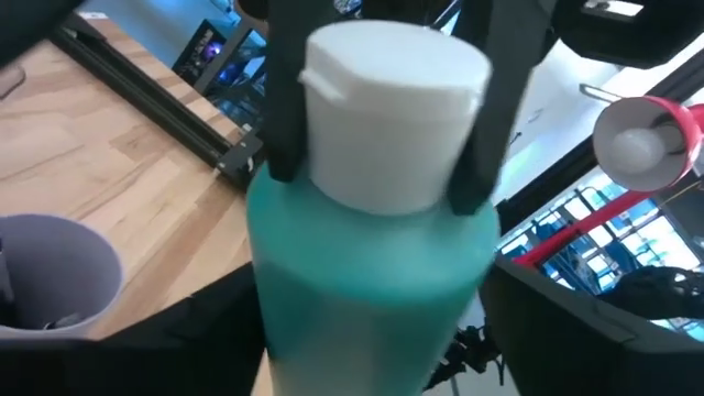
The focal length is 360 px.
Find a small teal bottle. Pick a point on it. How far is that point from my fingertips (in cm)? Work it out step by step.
Where the fingertips would meet: at (387, 263), depth ≈ 11.0 cm
Small teal bottle: at (372, 262), depth ≈ 5.8 cm
Forward = object depth - fingertip depth = 5.8 - 11.0 = -5.2 cm
Right of the fingertips ≈ -0.7 cm
Down from the fingertips ≈ -0.9 cm
Total distance = sqrt(forward^2 + right^2 + down^2) = sqrt((-5.2)^2 + (-0.7)^2 + (-0.9)^2) = 5.3 cm
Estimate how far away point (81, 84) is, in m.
0.496
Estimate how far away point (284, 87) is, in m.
0.060
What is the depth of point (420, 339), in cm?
6.9
